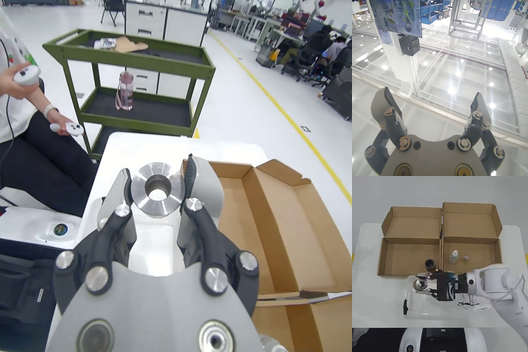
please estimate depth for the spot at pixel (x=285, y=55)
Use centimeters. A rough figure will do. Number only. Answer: 312
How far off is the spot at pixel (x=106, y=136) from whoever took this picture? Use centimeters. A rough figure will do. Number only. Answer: 105
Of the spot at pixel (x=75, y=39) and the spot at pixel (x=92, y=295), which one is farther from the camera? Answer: spot at pixel (x=75, y=39)
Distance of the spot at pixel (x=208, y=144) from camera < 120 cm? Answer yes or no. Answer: yes
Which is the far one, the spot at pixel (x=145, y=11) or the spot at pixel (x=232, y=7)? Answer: spot at pixel (x=232, y=7)
